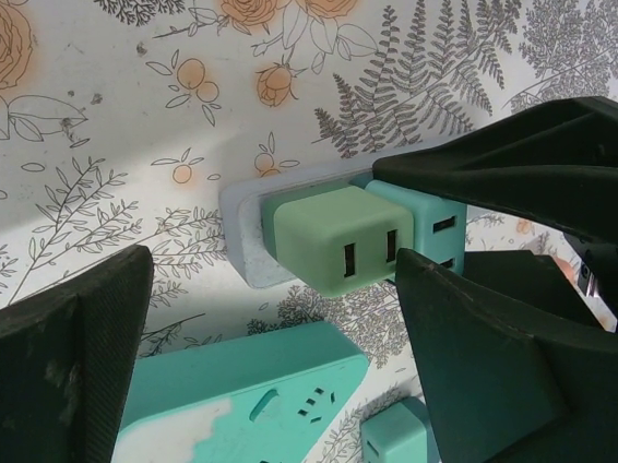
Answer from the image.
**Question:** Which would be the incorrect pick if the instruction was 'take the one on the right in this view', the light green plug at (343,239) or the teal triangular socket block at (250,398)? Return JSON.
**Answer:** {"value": "the teal triangular socket block"}

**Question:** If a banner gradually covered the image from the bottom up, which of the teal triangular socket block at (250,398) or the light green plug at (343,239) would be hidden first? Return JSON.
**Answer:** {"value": "the teal triangular socket block"}

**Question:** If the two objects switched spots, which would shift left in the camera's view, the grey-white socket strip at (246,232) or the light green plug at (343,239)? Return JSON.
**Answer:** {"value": "the light green plug"}

